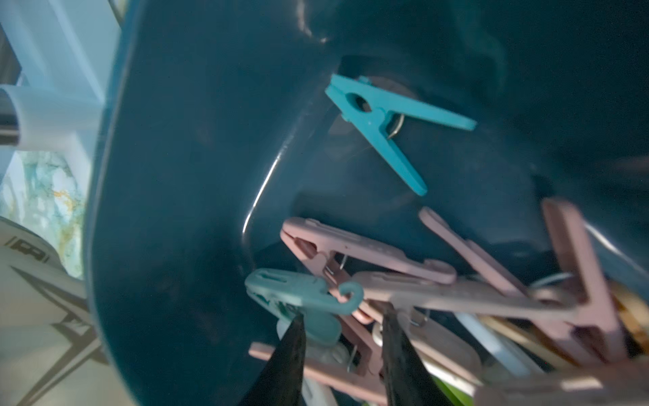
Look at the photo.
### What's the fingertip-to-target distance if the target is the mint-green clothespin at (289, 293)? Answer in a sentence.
The mint-green clothespin at (289, 293) is 2.5 cm away.

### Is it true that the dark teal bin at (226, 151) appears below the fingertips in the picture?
No.

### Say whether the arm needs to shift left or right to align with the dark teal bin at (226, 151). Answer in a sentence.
The answer is left.

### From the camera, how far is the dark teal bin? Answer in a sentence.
The camera is 9.2 cm from the dark teal bin.

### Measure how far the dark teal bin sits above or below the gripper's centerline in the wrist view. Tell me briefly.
Looks like 6.3 cm up.

